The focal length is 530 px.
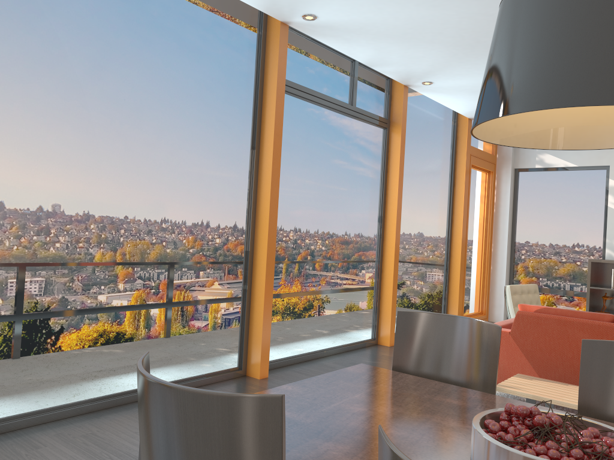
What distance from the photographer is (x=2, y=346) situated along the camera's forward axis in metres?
3.18

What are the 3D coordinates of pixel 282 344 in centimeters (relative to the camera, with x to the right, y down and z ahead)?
(-23, 115, 514)

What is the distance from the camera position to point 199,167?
4283 mm

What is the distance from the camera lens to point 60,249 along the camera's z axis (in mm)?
3432

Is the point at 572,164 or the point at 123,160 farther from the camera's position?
the point at 572,164

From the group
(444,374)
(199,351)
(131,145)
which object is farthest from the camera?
(199,351)

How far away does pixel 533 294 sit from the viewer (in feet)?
21.1

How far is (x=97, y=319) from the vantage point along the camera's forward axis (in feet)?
12.0

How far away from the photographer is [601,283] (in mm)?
7840

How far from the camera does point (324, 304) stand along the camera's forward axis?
5634mm

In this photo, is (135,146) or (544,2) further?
(135,146)

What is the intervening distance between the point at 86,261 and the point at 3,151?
0.86 m

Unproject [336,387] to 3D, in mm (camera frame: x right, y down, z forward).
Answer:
(114, 623, 2045)

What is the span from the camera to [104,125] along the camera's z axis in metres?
3.64

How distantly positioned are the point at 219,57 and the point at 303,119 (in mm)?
1161

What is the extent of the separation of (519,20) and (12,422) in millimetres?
3434

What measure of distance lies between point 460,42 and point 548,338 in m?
2.75

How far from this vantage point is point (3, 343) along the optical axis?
10.4 feet

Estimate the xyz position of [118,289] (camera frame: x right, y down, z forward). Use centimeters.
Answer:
(-133, 45, 376)

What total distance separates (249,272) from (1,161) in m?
2.18

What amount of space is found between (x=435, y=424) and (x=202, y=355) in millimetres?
3000

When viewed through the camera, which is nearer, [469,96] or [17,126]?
[17,126]

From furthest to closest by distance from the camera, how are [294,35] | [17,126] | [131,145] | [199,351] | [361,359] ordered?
[361,359] > [294,35] > [199,351] > [131,145] > [17,126]
